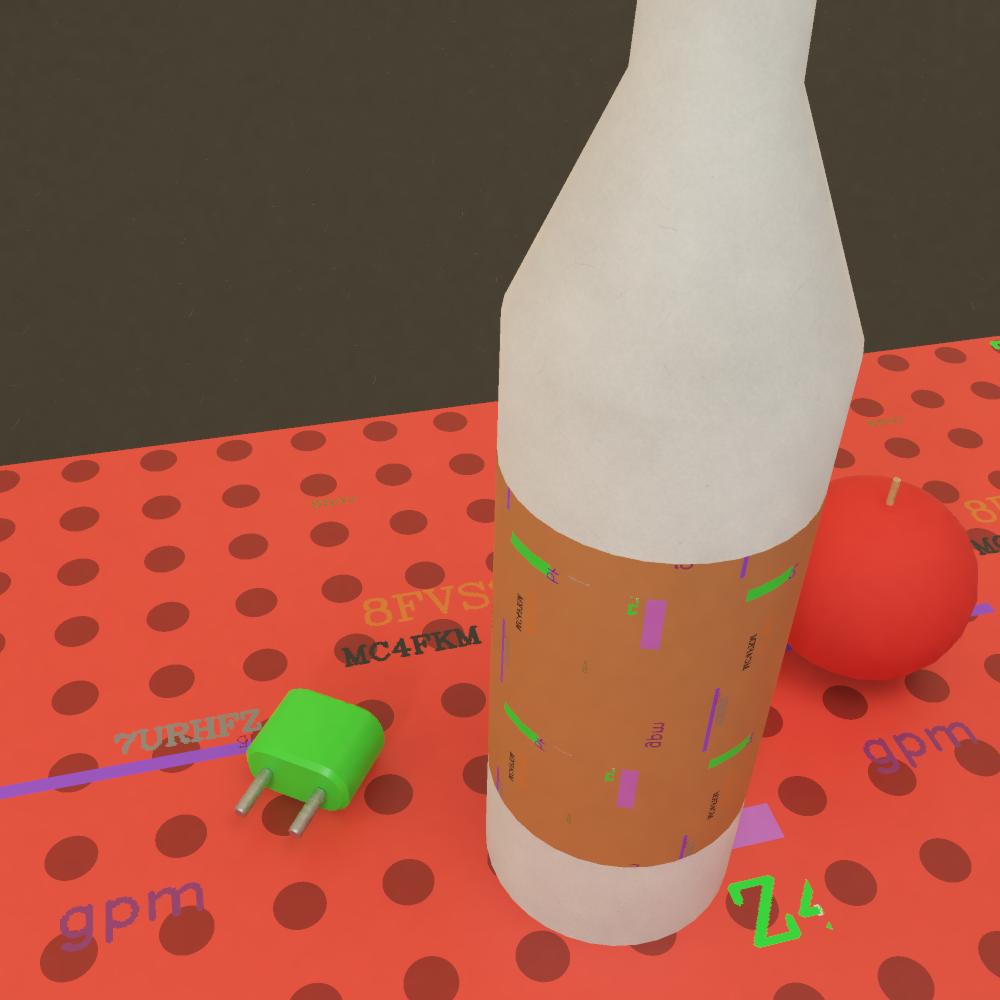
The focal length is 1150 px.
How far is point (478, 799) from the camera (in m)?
0.370
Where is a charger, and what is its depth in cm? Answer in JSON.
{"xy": [312, 754], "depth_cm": 35.5}
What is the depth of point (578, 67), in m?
3.545
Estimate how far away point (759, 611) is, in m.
0.254
